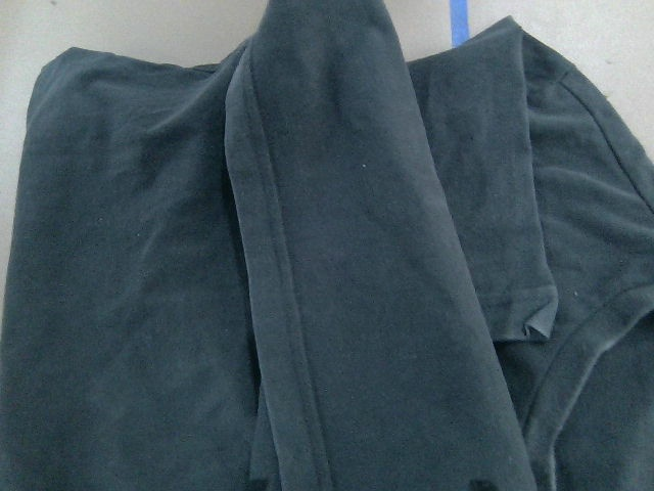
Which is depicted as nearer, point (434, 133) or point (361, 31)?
point (361, 31)

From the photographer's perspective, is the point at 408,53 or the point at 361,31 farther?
the point at 408,53

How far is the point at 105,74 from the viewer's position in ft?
0.92

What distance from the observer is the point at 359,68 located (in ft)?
0.71

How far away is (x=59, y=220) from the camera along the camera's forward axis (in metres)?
0.27

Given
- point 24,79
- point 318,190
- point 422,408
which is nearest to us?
point 422,408

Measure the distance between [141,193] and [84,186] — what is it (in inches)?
1.54

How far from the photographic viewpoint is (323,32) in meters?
0.21

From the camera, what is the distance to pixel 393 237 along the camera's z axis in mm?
216

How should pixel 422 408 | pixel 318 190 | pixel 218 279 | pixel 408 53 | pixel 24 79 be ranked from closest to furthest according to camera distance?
pixel 422 408 → pixel 318 190 → pixel 218 279 → pixel 408 53 → pixel 24 79

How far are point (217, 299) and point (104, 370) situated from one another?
2.71 inches

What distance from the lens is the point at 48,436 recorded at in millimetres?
243

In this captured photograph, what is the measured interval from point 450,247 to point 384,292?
0.117 ft

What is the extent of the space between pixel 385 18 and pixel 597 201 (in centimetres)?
13.6

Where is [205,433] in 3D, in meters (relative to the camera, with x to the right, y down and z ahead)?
(-0.061, 0.094, 0.234)

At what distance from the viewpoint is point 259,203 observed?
231mm

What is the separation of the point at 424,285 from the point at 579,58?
163mm

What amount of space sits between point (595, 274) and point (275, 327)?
0.506ft

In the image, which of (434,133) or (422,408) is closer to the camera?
(422,408)

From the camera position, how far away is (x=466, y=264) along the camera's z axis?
0.22m

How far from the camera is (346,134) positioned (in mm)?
221

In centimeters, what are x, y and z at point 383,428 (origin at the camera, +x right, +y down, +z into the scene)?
(2.4, 8.1, 20.8)

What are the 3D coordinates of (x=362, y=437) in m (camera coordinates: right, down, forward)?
(0.015, 0.086, 0.210)
